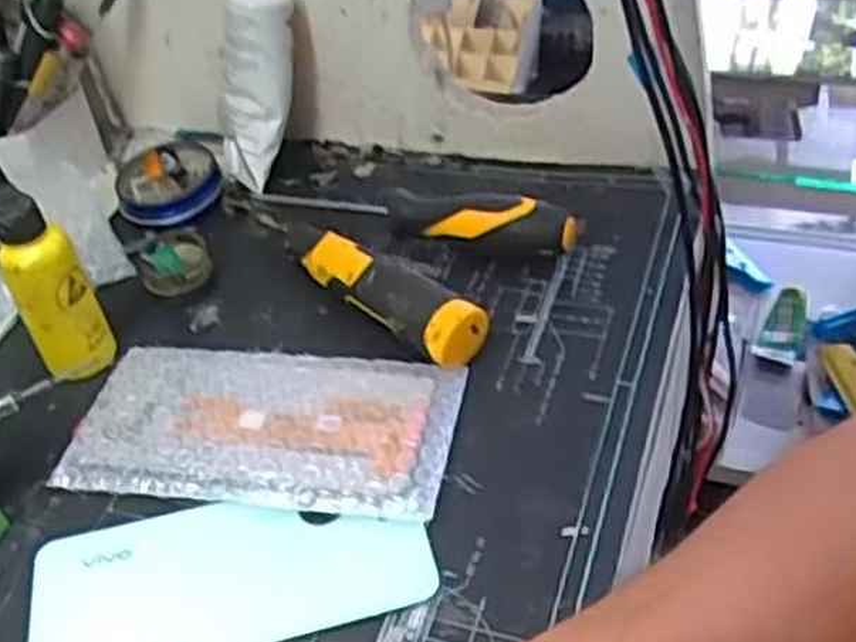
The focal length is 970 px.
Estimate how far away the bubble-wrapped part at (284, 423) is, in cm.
43.9
